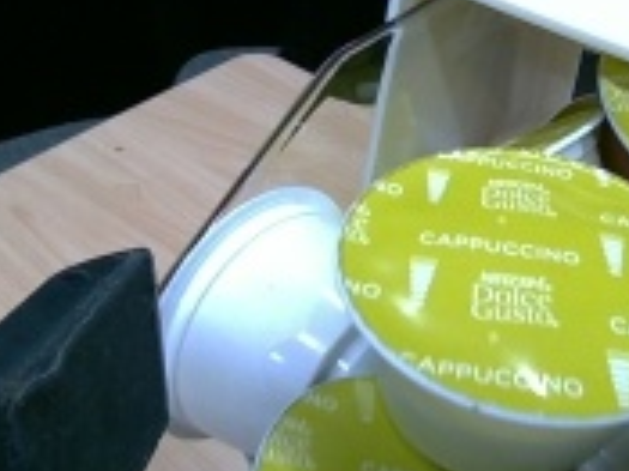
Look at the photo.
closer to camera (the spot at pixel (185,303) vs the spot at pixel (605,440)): spot at pixel (605,440)
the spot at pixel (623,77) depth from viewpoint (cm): 13.3
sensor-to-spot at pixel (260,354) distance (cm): 12.5
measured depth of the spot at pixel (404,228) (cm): 10.8
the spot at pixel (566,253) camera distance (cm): 10.4
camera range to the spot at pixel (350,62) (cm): 14.6
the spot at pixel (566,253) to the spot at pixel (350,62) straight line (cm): 6.1
